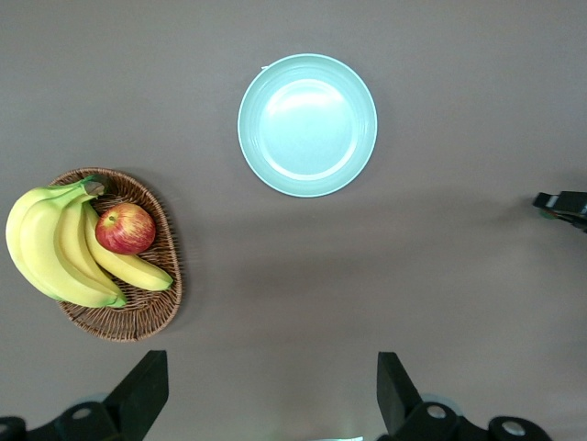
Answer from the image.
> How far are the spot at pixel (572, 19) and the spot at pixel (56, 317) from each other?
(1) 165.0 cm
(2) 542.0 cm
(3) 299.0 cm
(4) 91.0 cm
(4)
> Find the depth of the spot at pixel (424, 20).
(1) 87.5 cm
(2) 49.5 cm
(2)
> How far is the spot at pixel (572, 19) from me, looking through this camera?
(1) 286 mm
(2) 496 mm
(2)
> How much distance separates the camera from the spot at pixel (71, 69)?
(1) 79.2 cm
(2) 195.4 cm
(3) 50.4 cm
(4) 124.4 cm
(3)
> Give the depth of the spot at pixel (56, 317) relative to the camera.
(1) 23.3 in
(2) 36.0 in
(1)
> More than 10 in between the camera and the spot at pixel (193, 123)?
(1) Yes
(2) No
(1)
